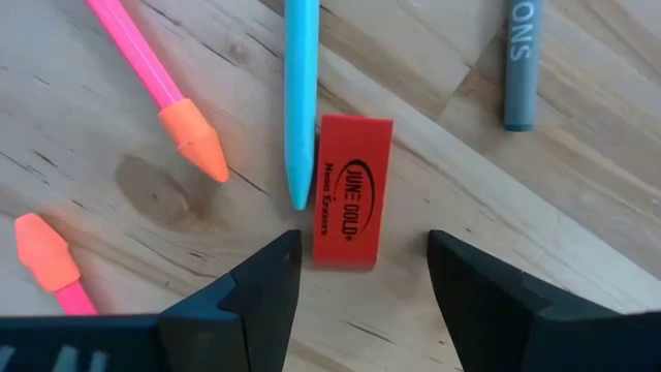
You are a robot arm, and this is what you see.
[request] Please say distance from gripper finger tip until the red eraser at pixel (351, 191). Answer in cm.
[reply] Distance is 2.1cm.
